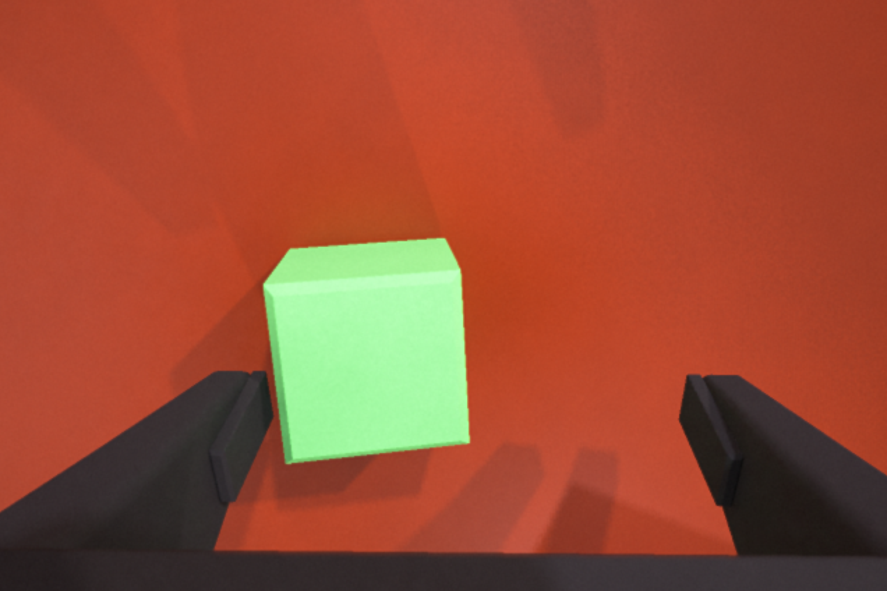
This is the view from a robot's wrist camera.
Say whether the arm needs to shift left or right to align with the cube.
left

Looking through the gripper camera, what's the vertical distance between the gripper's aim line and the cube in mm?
up 11 millimetres

